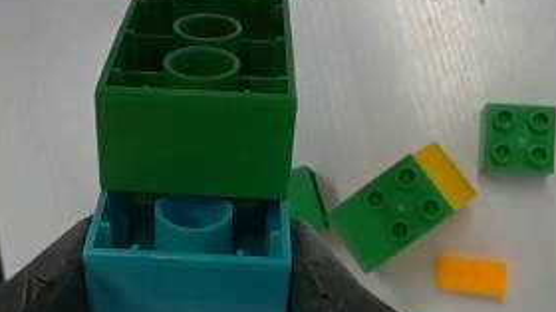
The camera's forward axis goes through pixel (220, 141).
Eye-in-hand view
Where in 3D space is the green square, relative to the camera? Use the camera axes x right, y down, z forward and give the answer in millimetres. [139, -1, 362]
